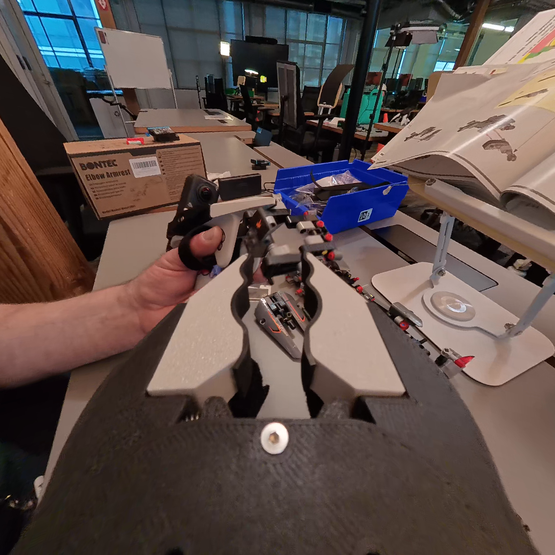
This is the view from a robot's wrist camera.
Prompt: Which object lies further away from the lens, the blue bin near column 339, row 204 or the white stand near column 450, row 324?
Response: The blue bin.

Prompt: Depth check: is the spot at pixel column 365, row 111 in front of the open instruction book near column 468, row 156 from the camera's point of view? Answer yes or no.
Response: No.

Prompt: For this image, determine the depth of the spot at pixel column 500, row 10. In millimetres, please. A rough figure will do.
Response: That's 4964 mm.

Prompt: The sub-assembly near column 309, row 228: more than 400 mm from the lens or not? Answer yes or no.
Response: No.

